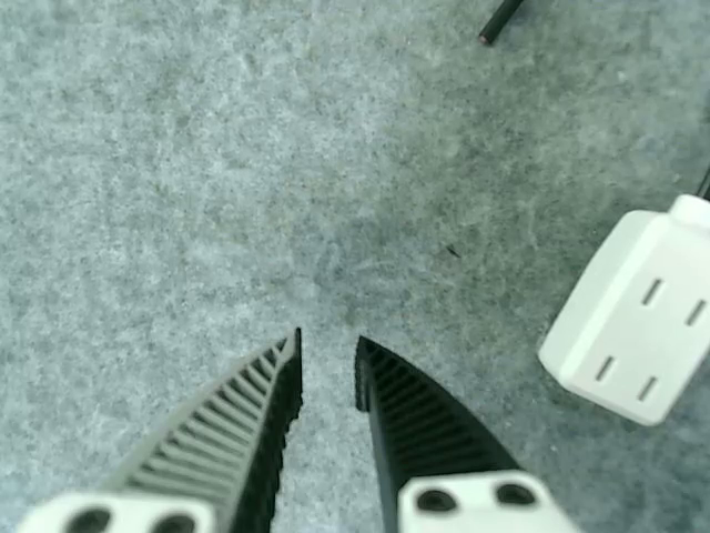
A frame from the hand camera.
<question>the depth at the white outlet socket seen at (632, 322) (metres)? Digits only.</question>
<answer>0.109</answer>
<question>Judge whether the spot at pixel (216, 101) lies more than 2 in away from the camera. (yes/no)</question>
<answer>Yes.</answer>
